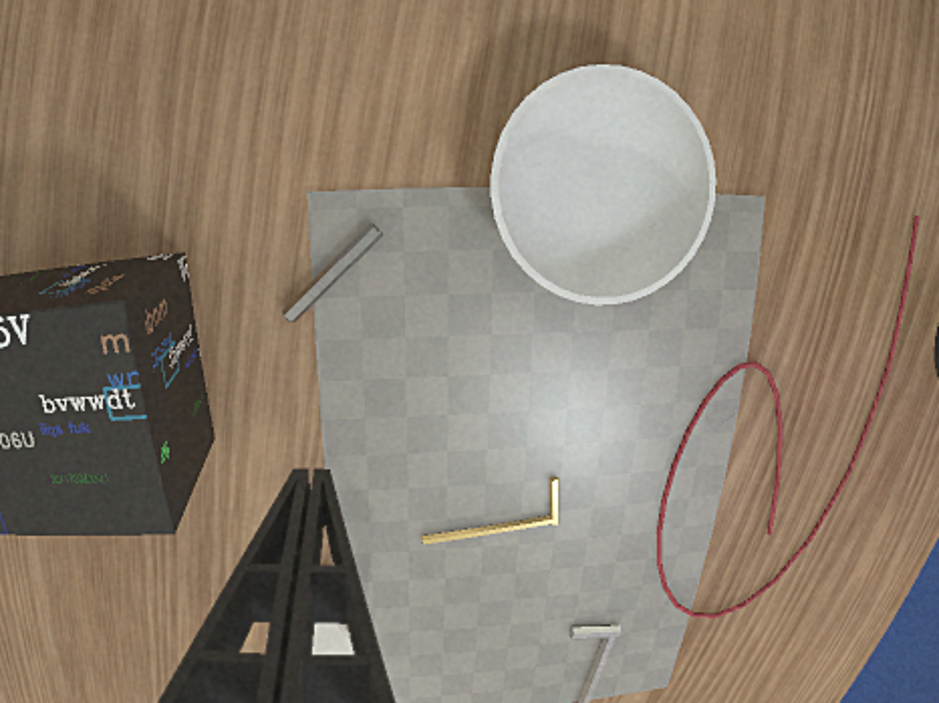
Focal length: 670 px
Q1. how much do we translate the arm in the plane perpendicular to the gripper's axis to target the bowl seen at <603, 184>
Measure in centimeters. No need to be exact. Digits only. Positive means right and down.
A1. 11, -4

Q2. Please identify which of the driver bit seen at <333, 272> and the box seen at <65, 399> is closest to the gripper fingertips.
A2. box

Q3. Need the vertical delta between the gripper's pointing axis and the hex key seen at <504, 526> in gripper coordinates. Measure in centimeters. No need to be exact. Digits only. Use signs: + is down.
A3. 12

